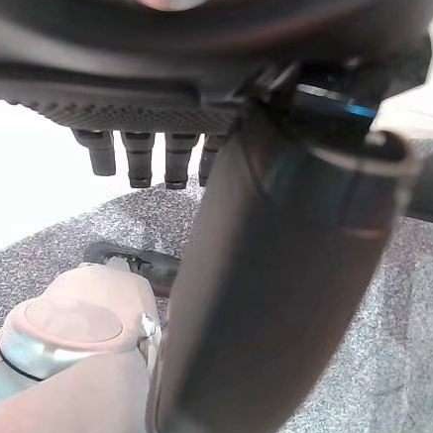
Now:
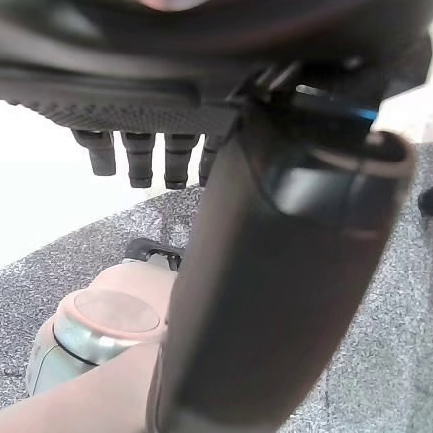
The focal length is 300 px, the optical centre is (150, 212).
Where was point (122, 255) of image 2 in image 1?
[80, 260]
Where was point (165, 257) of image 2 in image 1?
[125, 260]
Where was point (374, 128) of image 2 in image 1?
on the gripper
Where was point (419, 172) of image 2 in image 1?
hidden
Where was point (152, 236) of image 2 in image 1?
[111, 239]
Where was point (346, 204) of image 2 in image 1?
on the gripper
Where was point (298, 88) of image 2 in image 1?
on the gripper
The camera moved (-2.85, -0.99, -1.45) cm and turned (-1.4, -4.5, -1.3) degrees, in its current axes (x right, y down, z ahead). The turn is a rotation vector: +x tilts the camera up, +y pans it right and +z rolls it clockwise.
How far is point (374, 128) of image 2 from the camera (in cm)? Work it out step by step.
In image 1: it moves with the camera, so can't triangulate
Depth by eye ≈ 7.0 cm
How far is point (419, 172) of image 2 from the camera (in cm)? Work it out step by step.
In image 1: hidden, so can't triangulate
Depth by eye ≈ 52.7 cm
